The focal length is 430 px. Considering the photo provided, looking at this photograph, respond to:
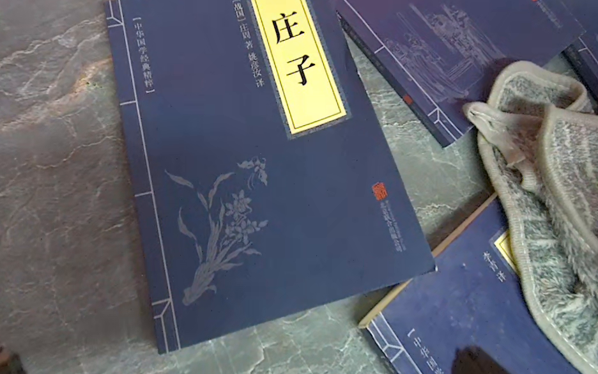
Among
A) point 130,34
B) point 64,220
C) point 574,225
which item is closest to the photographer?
point 64,220

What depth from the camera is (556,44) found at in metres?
0.307

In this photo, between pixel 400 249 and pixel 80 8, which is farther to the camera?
pixel 80 8

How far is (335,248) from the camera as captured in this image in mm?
216

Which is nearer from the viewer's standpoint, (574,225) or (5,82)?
(5,82)

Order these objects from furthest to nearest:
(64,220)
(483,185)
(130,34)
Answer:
(483,185) → (130,34) → (64,220)

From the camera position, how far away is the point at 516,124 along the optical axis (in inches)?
11.03

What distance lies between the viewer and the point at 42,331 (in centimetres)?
19.3

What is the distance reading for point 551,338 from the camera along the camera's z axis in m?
0.248

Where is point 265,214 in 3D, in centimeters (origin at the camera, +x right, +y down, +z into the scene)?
(-1.9, 1.2, 22.2)

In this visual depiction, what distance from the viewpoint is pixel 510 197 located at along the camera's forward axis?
262 millimetres

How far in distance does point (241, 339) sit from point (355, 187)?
0.292ft

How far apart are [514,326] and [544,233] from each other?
0.050m

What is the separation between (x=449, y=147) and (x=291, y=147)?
0.110 metres

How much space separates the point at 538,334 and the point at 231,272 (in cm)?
15.9

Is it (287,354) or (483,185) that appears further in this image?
(483,185)

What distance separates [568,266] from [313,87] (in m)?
0.162

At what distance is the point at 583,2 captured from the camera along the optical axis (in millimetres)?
337

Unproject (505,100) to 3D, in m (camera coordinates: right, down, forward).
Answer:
(0.126, -0.053, 0.285)

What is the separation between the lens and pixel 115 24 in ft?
0.762

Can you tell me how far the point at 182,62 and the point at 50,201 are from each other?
9.8 cm

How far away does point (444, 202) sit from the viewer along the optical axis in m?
0.270

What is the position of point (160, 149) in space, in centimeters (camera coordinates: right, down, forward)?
(-7.4, -1.9, 22.0)
